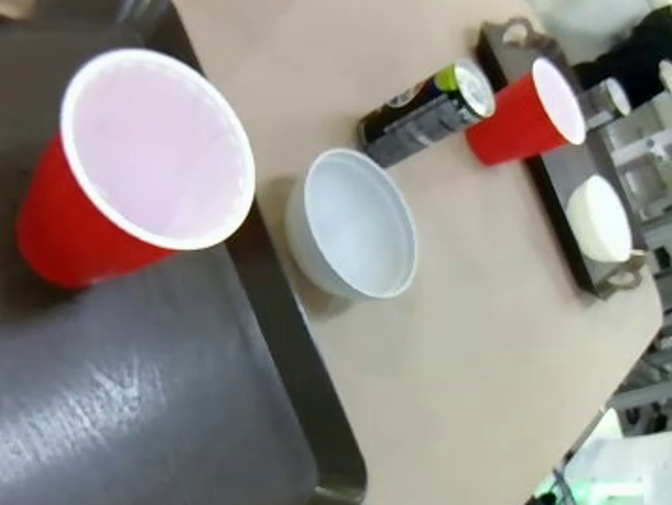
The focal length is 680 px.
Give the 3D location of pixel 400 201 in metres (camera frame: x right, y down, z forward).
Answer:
(0.051, -0.041, 0.537)

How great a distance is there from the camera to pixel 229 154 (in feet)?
1.086

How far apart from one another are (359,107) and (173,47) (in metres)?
0.259

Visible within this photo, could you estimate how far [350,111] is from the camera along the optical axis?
0.663 meters

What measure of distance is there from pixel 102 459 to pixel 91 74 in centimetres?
20.4

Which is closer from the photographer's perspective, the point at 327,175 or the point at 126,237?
the point at 126,237

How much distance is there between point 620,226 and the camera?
88.3cm

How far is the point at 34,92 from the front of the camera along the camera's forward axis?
0.382 m

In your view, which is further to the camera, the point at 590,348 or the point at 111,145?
the point at 590,348

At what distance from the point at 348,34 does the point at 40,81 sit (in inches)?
15.45

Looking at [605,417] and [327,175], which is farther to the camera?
[605,417]

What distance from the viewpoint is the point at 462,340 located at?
2.051ft

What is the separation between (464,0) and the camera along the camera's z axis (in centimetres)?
97.5

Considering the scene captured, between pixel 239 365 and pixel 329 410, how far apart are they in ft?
0.221

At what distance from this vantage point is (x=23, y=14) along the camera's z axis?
0.386 m

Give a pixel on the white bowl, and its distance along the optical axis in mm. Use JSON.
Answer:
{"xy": [351, 222], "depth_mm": 529}

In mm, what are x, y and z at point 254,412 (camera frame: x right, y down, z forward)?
(-55, 106, 444)

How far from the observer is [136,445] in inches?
14.44
